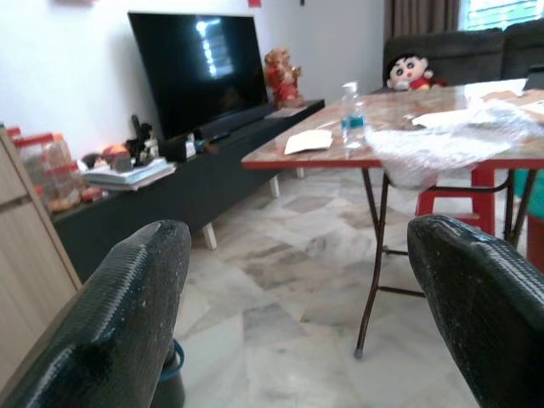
Which one is more distant from the lens: the surface at [486, 248] or the surface at [14, 240]?
The surface at [14, 240].
Give me the range from the camera to the surface at [7, 280].
Roughly 859 mm.
Report the depth value at the surface at [162, 303].
Roughly 76 mm.
Is the surface at [257, 158] more distant from the camera than 1200 mm? (Y/N)
N.
Distance between the surface at [162, 303] and the surface at [486, 248] please
Roughly 71 mm.
